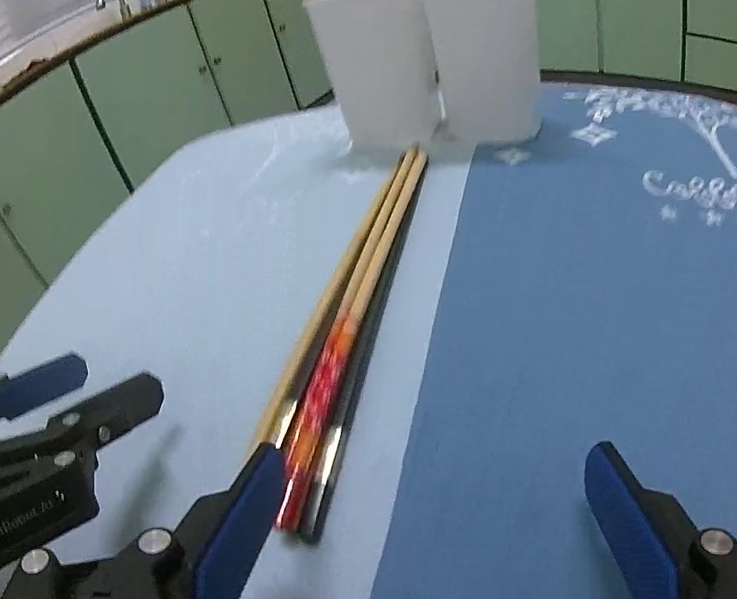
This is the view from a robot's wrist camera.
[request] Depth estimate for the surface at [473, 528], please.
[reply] 12.0 centimeters
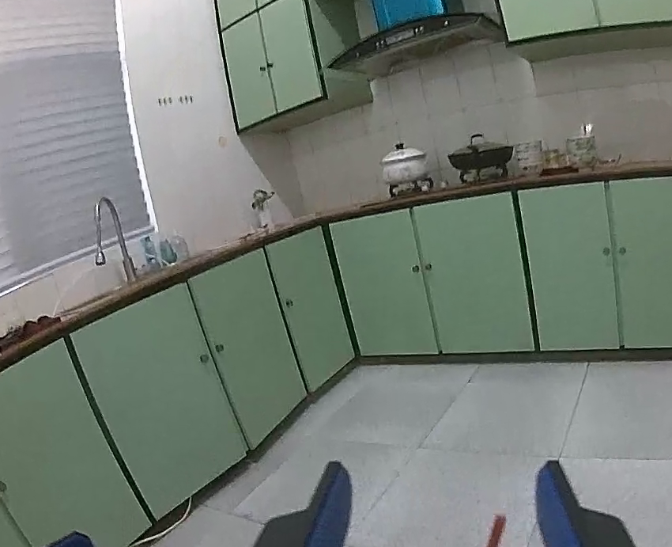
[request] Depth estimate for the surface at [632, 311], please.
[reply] 163.5 centimeters
